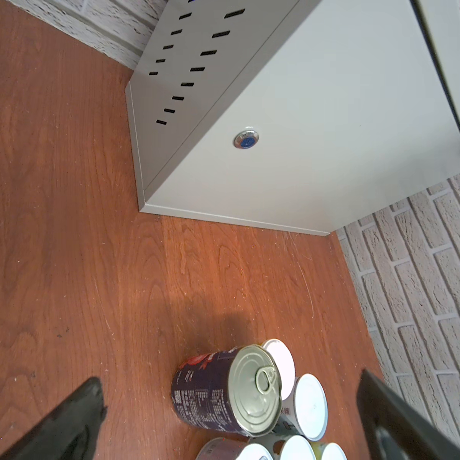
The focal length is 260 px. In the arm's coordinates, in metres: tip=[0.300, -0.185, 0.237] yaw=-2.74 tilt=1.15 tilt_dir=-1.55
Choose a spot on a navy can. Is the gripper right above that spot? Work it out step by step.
Navy can: at (226, 385)
Where the gripper would land: (75, 403)
Error right in the picture ≈ 0.100 m
Error up in the picture ≈ 0.011 m
Picture right, in the arm's axes = (cos(yaw), sin(yaw)) = (cos(-2.74), sin(-2.74)) = (-0.920, -0.391)
Picture up, in the arm's axes = (-sin(yaw), cos(yaw)) = (0.391, -0.920)
Move = error right × picture right + error up × picture up = 0.100 × (-0.920, -0.391) + 0.011 × (0.391, -0.920) = (-0.088, -0.049) m
Target = tip + move = (0.300, -0.185) + (-0.088, -0.049) = (0.212, -0.234) m
Length of the move = √((-0.088)² + (-0.049)²) = 0.101 m
Lined up (within 0.02 m)? 0.101 ≥ 0.02, so no
